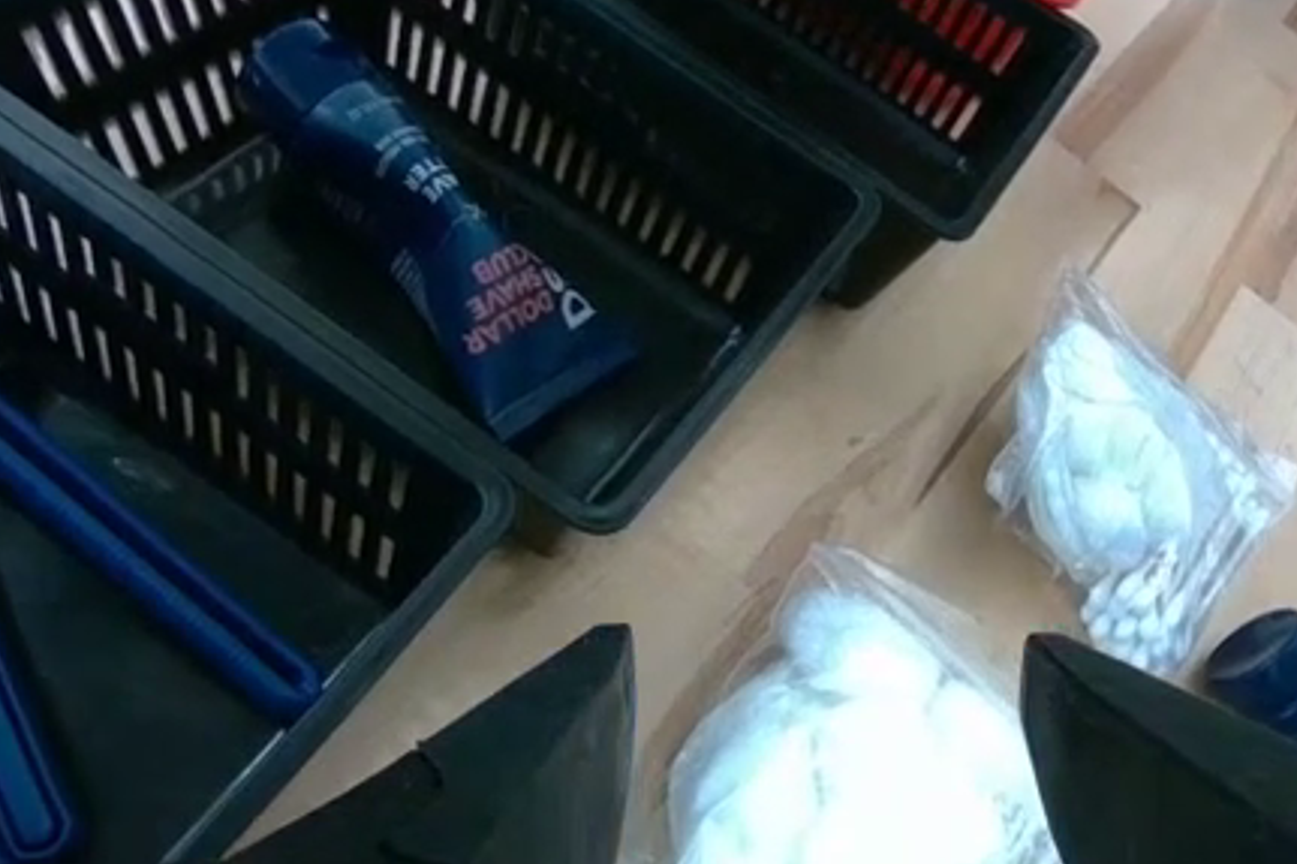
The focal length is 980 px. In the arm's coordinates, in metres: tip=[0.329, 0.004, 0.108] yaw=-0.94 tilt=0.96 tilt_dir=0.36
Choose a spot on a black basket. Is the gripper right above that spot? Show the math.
Black basket: at (275, 462)
Going straight down, the gripper lands at: (609, 854)
Error right in the image ≈ -0.075 m
Error up in the image ≈ 0.061 m
Image right, in the arm's axes = (cos(yaw), sin(yaw)) = (cos(-0.94), sin(-0.94)) = (0.590, -0.808)
Image up, in the arm's axes = (-sin(yaw), cos(yaw)) = (0.808, 0.590)
Move = error right × image right + error up × image up = -0.075 × (0.590, -0.808) + 0.061 × (0.808, 0.590) = (0.005, 0.097) m
New position = tip + move = (0.329, 0.004) + (0.005, 0.097) = (0.334, 0.101) m
Length of the move = √(0.005² + 0.097²) = 0.097 m
Lined up (within 0.02 m)? 0.097 ≥ 0.02, so no
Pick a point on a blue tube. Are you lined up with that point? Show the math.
Blue tube: at (531, 341)
Going straight down, the gripper lands at: (609, 854)
Error right in the image ≈ -0.032 m
Error up in the image ≈ 0.104 m
Image right, in the arm's axes = (cos(yaw), sin(yaw)) = (cos(-0.94), sin(-0.94)) = (0.590, -0.808)
Image up, in the arm's axes = (-sin(yaw), cos(yaw)) = (0.808, 0.590)
Move = error right × image right + error up × image up = -0.032 × (0.590, -0.808) + 0.104 × (0.808, 0.590) = (0.065, 0.087) m
New position = tip + move = (0.329, 0.004) + (0.065, 0.087) = (0.394, 0.091) m
Length of the move = √(0.065² + 0.087²) = 0.109 m
Lined up (within 0.02 m)? 0.109 ≥ 0.02, so no
